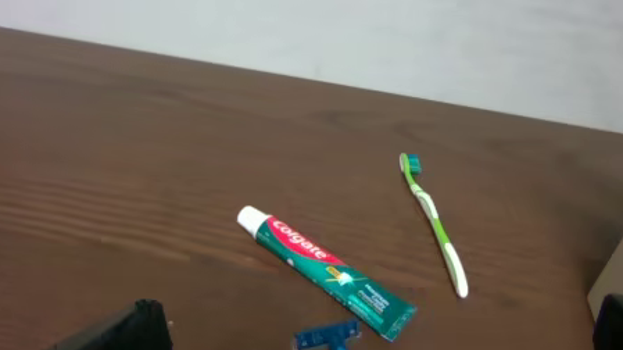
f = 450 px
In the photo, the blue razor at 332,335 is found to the left of the gripper.
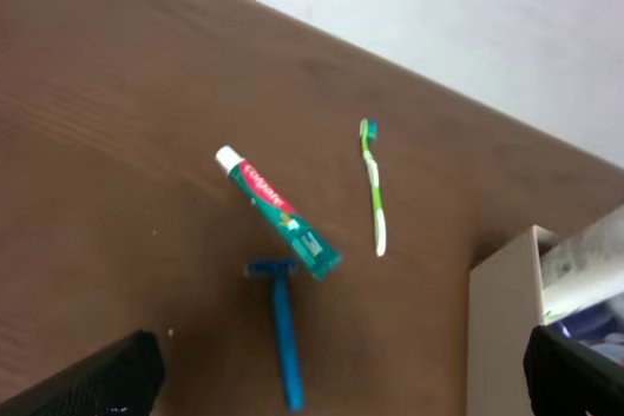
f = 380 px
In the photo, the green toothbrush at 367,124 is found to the right of the gripper.
